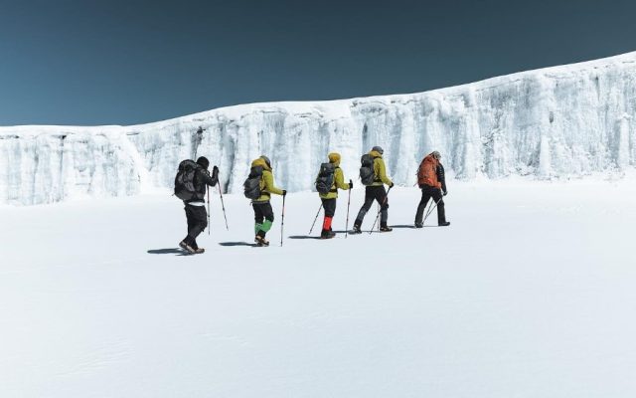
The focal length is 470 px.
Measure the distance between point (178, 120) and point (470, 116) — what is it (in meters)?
28.6

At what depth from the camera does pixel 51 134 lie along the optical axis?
4797 centimetres

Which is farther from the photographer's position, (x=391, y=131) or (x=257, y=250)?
(x=391, y=131)

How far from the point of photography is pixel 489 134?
36.1m

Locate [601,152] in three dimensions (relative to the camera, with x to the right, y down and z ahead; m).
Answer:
(18.88, -3.07, 31.44)

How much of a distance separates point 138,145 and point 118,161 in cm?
301

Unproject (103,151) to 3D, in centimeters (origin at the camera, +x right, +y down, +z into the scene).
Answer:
(-2159, -476, 4762)

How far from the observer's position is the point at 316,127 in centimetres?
4291

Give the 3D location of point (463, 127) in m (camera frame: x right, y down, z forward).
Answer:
(11.46, -5.59, 37.19)

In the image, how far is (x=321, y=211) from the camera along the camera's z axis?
15570 mm

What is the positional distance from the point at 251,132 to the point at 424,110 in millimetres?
16209

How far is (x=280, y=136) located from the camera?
44031mm

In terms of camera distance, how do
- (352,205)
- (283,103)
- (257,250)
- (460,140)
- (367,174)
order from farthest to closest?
(283,103)
(460,140)
(352,205)
(367,174)
(257,250)

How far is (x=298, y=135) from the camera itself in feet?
141

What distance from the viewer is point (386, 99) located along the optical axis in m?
41.4

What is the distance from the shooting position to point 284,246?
841 cm

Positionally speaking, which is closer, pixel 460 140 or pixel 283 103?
pixel 460 140

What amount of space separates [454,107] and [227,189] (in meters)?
21.9

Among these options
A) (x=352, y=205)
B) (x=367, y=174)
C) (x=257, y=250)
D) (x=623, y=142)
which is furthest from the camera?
(x=623, y=142)

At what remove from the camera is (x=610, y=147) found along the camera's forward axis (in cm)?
3119

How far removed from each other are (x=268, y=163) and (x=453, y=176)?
2987 cm

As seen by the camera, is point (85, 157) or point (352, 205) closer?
point (352, 205)

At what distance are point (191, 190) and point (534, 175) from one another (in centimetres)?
2995
